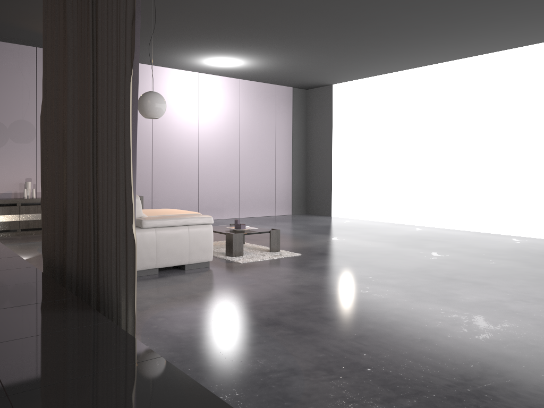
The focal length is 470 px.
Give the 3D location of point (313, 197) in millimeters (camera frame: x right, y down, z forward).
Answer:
(993, 395, 11199)

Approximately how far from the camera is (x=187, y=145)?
369 inches

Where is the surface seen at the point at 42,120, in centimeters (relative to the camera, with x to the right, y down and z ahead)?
(-183, -48, 375)

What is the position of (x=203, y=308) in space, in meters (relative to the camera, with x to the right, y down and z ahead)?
(-0.49, 0.92, 3.38)

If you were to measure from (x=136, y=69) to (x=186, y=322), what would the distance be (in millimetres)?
1617

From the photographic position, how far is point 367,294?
3801 millimetres

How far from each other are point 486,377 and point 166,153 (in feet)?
25.1

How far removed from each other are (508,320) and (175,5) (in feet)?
15.8

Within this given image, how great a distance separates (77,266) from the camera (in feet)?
10.0

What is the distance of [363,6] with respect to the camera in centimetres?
568

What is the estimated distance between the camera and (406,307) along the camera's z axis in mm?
3431

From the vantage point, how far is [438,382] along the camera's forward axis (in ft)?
7.21

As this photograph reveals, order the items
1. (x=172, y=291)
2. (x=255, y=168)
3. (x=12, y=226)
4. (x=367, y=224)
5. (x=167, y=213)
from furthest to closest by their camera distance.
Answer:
(x=255, y=168)
(x=367, y=224)
(x=12, y=226)
(x=167, y=213)
(x=172, y=291)

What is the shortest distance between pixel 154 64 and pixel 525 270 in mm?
6936

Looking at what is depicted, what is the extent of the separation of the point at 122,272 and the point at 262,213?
26.8 ft

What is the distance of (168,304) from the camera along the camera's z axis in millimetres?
3473

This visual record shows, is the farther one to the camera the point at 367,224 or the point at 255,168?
the point at 255,168

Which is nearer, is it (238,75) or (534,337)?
(534,337)

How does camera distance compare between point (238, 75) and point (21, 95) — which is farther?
point (238, 75)

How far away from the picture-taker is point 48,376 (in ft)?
5.07

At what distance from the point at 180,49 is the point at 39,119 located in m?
2.58

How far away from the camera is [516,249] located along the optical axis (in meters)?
6.16

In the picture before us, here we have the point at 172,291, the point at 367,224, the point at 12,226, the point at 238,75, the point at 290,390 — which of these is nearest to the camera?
the point at 290,390
